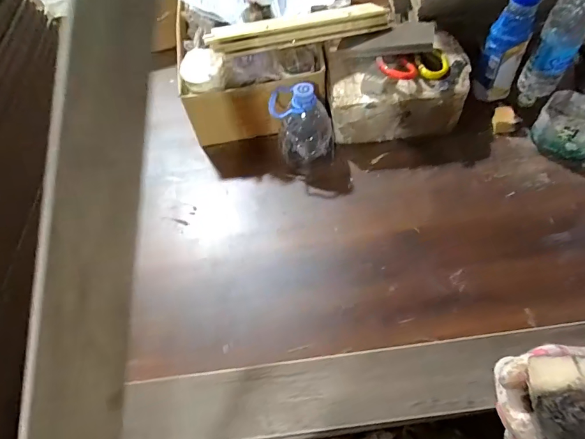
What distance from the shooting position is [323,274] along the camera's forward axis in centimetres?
57.7

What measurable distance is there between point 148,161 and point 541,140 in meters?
0.671

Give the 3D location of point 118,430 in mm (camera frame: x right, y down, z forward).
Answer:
(-129, 156, 285)

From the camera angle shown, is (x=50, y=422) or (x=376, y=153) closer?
(x=50, y=422)

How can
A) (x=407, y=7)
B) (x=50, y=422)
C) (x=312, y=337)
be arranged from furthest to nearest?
(x=407, y=7), (x=312, y=337), (x=50, y=422)

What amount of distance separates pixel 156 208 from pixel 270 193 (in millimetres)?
193

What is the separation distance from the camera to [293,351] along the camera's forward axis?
21.38 inches

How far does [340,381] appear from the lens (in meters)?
0.369

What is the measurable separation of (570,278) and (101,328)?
23.01 inches

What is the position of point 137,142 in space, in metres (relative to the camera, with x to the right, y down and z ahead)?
(-0.121, -0.060, 0.300)

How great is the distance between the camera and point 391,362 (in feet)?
1.185

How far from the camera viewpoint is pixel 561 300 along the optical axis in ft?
1.730

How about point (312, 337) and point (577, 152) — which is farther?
point (577, 152)

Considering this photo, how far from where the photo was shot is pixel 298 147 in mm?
640

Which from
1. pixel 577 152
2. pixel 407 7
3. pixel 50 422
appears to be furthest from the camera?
pixel 407 7

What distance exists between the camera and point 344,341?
533 mm

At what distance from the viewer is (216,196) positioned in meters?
0.669

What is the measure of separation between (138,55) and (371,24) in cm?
47.9

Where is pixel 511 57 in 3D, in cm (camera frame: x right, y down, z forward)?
(36.2, -26.8, 63.5)

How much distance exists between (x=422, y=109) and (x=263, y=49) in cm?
27.6

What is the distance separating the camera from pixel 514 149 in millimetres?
650

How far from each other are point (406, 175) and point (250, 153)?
1.257 ft
